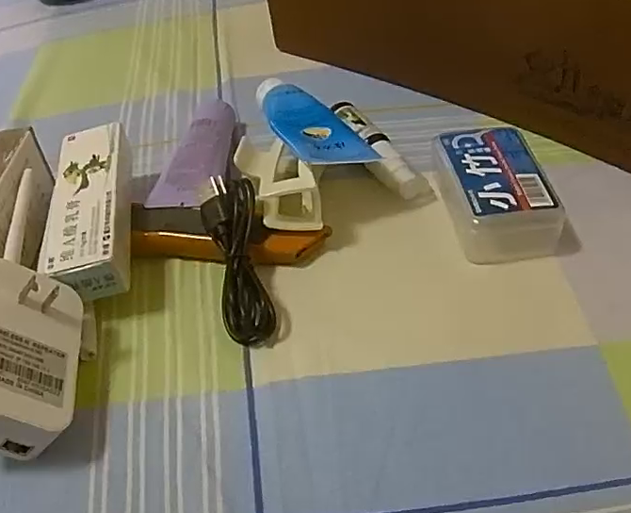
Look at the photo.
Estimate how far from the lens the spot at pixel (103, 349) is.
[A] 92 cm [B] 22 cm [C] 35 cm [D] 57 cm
C
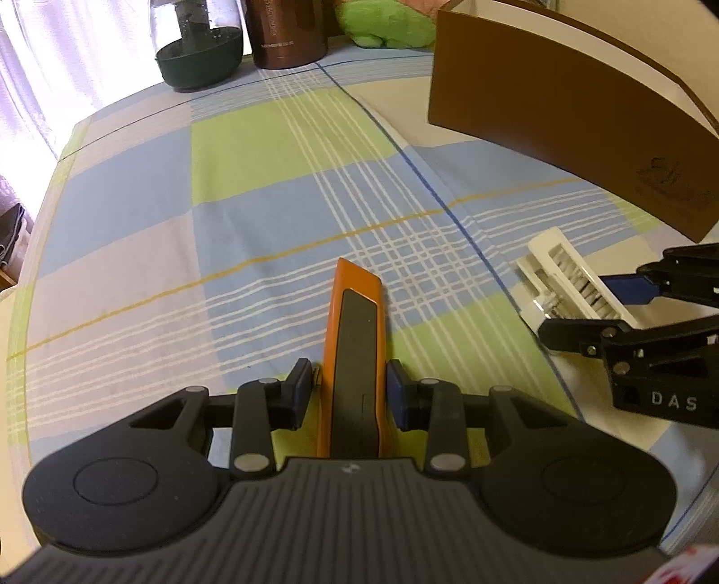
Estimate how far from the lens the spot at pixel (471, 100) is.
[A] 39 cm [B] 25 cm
B
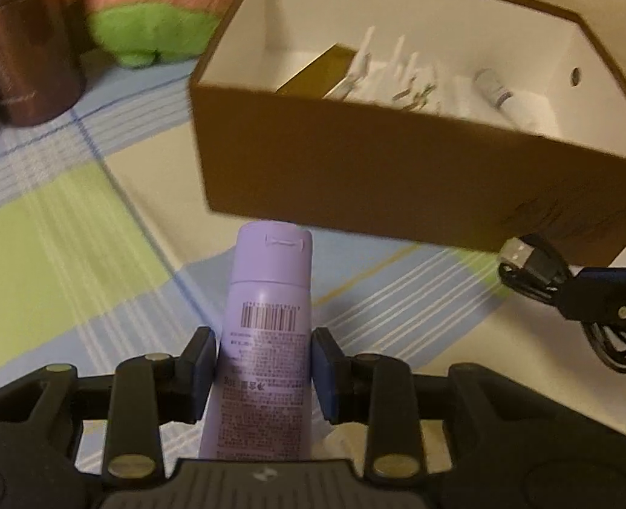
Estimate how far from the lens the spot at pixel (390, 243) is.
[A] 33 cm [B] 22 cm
A
